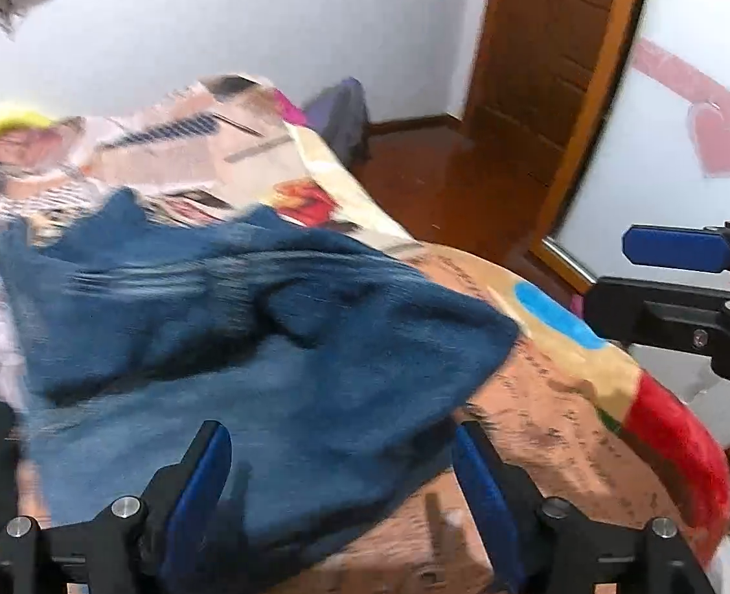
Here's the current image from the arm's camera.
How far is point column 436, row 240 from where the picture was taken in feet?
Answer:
I'd estimate 4.2 ft.
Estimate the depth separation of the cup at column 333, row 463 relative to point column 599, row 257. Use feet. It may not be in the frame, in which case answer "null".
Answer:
null
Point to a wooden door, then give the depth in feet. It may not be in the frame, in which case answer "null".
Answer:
column 549, row 39, 4.5 ft
